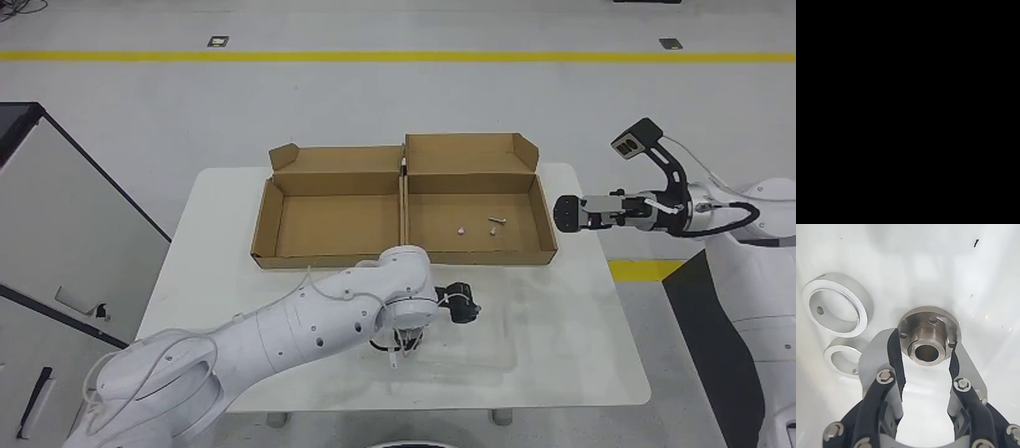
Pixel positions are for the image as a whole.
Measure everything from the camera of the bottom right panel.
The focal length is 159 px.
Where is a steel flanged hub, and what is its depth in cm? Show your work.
Position in the image: (927, 341)
Edges: (925, 306), (934, 365)
Span in the image = √((934 − 925)² + (365 − 306)²) = 60 px
Actual span ≈ 5.0 cm
Depth = focal length × actual span ÷ span in the image = 159 × 5.0 ÷ 60 = 13.2 cm
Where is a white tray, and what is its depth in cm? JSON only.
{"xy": [1016, 267], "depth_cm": 10.0}
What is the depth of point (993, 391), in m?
0.20
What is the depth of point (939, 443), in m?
0.35
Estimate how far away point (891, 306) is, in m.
0.12
